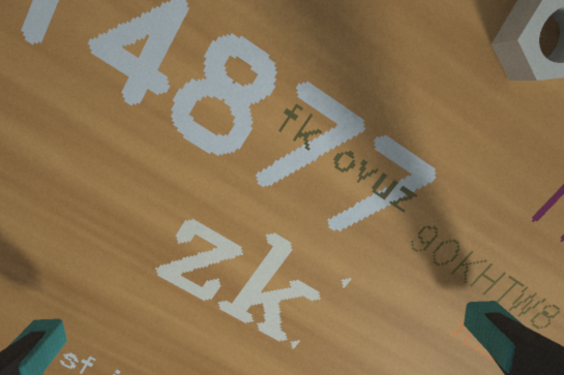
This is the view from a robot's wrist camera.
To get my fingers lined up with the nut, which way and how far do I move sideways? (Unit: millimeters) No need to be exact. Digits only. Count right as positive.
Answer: 50
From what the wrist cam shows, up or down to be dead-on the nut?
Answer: up
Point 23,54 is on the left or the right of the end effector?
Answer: left
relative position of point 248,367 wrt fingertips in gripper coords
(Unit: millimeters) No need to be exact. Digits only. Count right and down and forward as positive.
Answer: -4, 21, 7
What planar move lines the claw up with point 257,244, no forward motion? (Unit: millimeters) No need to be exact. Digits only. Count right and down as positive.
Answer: -2, -19
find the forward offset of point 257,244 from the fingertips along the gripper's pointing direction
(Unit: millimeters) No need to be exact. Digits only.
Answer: 6
